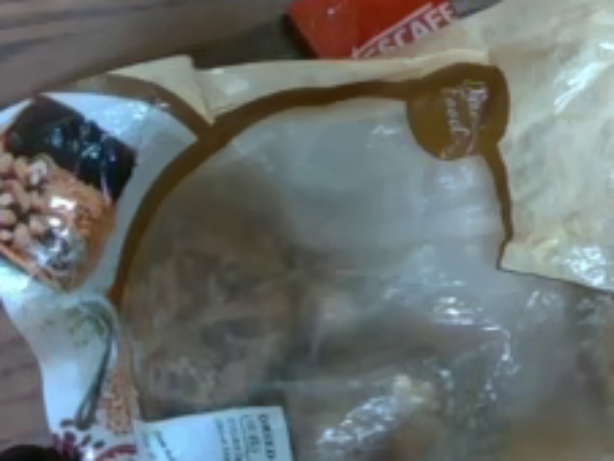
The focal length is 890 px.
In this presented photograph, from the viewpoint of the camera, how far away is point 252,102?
0.633ft

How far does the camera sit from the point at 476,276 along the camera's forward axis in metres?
0.184

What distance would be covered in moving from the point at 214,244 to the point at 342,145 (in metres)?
0.035

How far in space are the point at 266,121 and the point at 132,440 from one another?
0.078 m

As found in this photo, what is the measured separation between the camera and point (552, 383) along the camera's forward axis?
18.6 centimetres

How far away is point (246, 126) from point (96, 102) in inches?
1.30

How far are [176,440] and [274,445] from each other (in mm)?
22

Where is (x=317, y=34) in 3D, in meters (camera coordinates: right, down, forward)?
(0.003, -0.043, 0.195)

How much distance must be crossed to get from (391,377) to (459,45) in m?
0.072

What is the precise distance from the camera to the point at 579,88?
0.547 feet

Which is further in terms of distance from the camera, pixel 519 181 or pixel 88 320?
pixel 88 320

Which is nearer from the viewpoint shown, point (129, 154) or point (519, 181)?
point (519, 181)

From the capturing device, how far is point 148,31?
21.8cm

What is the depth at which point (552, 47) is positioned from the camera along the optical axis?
0.560ft

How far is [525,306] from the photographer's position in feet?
0.598

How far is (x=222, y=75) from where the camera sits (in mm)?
195

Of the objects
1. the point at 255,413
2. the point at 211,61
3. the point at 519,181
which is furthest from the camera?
the point at 211,61

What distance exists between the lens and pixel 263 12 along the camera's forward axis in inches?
8.52

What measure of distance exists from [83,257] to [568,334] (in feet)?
0.350

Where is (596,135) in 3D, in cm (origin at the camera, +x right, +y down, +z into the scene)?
(5.6, -1.9, 16.6)

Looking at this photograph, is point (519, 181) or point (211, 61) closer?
point (519, 181)

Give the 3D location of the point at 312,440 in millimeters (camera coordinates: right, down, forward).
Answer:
(2, 45, 196)

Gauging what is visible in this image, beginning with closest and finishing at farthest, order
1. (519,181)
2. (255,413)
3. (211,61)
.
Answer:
1. (519,181)
2. (255,413)
3. (211,61)
